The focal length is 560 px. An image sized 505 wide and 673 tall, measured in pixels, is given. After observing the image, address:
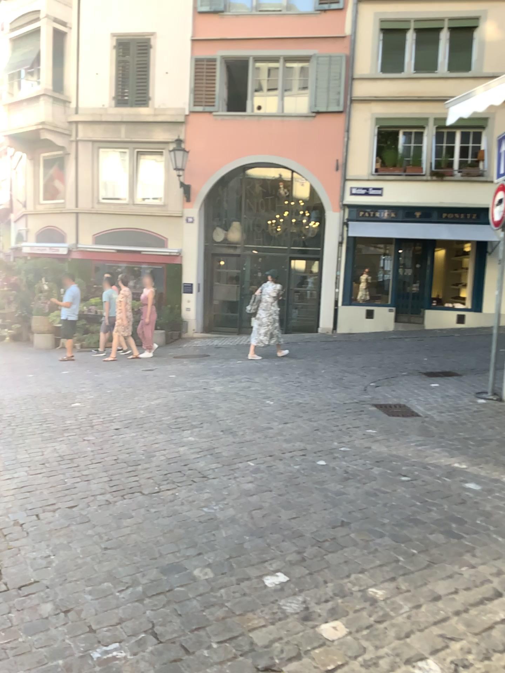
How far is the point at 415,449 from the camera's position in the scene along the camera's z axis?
14.9 feet

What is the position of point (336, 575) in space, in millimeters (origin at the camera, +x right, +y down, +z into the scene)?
(384, 1113, 2504)

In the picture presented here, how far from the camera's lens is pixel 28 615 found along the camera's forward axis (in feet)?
7.40

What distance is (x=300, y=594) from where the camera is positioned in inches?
92.5

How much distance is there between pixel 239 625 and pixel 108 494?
1.71m

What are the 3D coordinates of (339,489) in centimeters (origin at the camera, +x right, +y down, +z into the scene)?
(58, 105, 364)

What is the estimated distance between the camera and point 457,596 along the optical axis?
231cm

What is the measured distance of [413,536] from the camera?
9.57ft

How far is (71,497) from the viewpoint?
357cm

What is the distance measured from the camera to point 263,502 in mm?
3416

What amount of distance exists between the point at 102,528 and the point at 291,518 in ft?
3.48

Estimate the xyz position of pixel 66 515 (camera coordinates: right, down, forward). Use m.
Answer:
(-1.10, 1.10, 3.28)

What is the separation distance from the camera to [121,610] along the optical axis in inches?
89.5

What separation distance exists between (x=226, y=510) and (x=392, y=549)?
3.30 feet

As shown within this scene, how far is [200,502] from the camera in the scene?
344 centimetres
